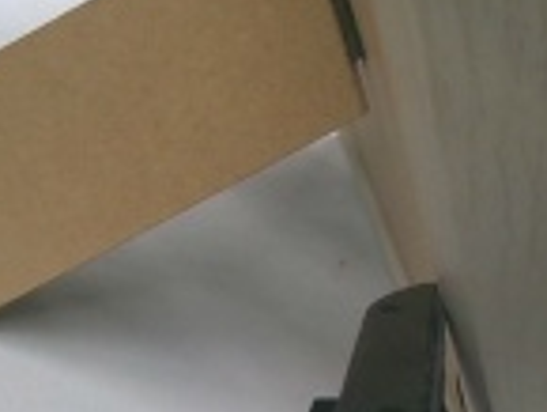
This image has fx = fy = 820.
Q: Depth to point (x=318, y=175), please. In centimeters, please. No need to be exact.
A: 33 cm
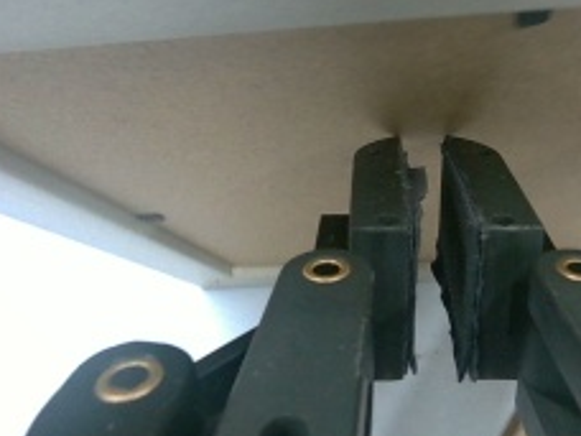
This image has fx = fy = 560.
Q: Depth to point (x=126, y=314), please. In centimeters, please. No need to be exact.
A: 25 cm
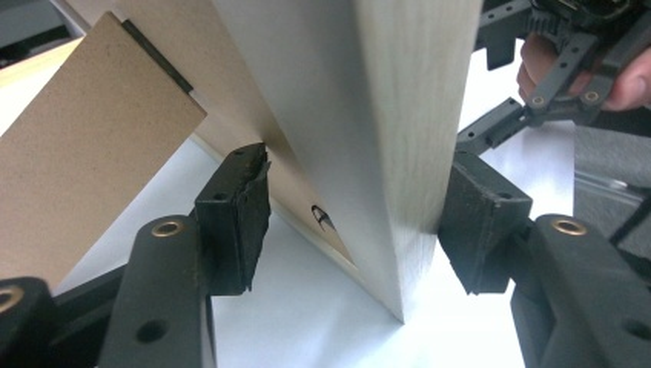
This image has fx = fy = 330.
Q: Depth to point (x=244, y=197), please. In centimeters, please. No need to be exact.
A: 8 cm
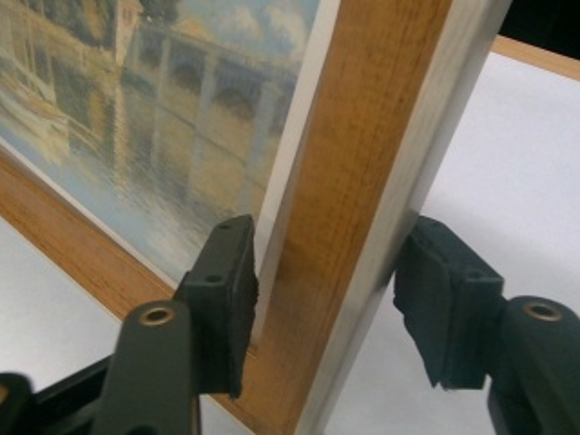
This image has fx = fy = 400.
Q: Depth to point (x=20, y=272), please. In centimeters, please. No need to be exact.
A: 18 cm
